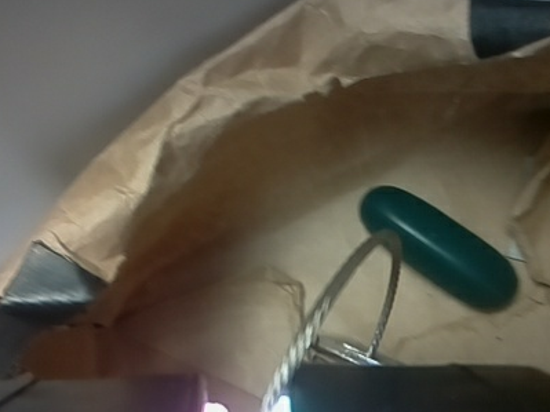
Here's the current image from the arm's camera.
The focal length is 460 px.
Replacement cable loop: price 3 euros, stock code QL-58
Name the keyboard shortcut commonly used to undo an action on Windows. Ctrl+Z
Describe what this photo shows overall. A smooth, dark green oblong object and a loop of twisted metal cable lie on creased brown paper with raised, crumpled edges. Dark pieces of tape or similar material are on the paper's edges, and dark gripper parts are visible along the bottom. A plain grey surface fills the upper left.
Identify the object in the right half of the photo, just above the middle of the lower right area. It is a smooth, dark green oblong object with rounded ends.
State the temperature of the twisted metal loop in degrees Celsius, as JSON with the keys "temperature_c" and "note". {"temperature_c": null, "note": "The temperature can't be told from the photo."}
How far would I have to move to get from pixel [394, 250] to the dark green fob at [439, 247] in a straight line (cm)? 1.8
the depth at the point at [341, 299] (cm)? 20.7
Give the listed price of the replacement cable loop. The replacement cable loop costs 3 euros.
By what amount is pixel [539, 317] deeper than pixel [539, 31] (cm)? 7.3
